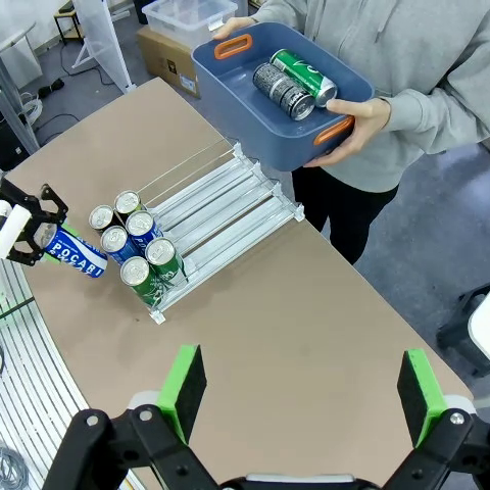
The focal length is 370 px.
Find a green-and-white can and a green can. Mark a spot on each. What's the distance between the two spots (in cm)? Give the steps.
Green-and-white can: at (163, 257), depth ~ 58.8 cm
Green can: at (138, 275), depth ~ 57.0 cm
Difference in the image plane ~ 4.9 cm
Depth difference = 58.8 - 57.0 = 1.8 cm
Total distance = sqrt(difference in the image plane**2 + depth difference**2) = sqrt(4.9**2 + 1.8**2) = 5.2 cm
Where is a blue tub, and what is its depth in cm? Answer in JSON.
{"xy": [286, 143], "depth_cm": 48.3}
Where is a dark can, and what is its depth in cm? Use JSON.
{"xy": [274, 84], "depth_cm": 56.0}
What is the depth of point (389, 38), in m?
0.522
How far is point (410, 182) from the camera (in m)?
1.965
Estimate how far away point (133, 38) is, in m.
2.432
